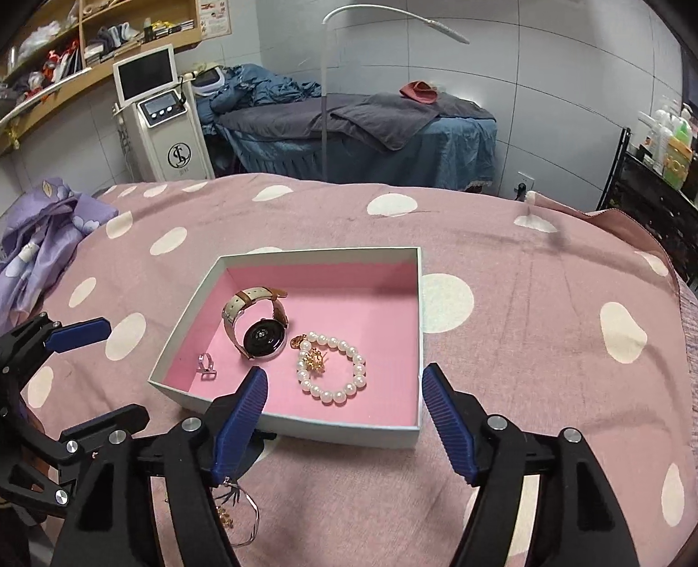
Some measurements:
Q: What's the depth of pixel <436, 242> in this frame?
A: 0.295m
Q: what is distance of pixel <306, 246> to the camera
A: 0.327m
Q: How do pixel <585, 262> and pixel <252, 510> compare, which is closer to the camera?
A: Pixel <252, 510>
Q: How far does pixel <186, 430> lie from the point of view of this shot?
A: 0.066m
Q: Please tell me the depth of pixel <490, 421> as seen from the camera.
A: 0.071m
